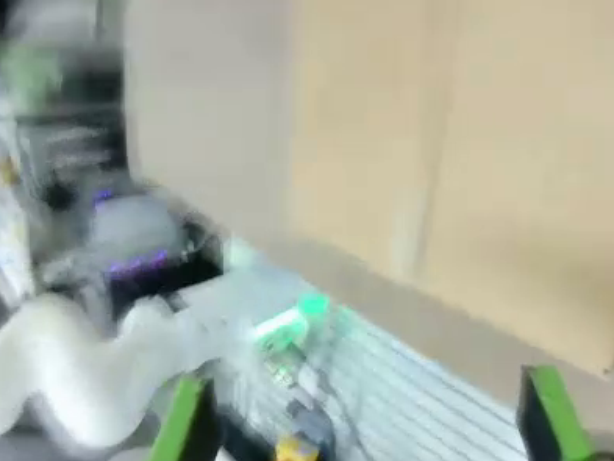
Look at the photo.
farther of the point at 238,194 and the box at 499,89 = the point at 238,194
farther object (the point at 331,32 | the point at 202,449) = the point at 331,32
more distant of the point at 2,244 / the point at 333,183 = the point at 2,244
